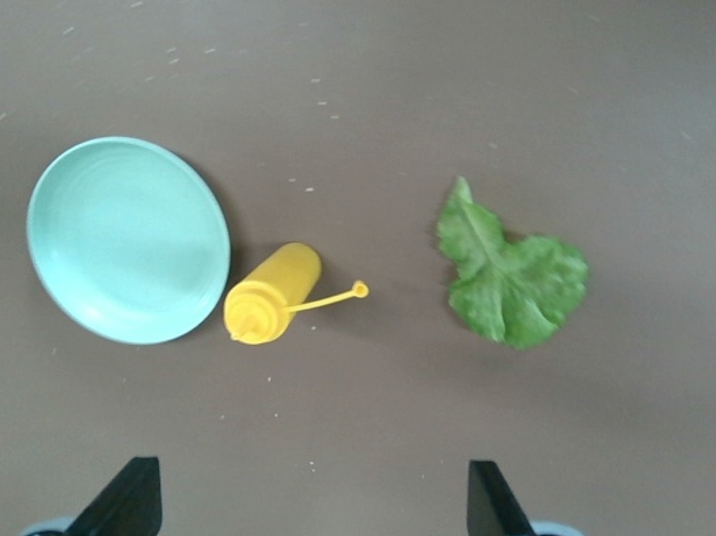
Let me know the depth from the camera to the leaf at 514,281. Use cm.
The leaf at 514,281 sits about 48.3cm away.
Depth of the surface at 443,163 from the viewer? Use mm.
Around 472mm.
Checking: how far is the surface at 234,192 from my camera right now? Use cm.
Its depth is about 49.7cm.
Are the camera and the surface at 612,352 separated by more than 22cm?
Yep.
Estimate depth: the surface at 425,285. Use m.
Maybe 0.503m.
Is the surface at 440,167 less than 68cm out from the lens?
Yep.
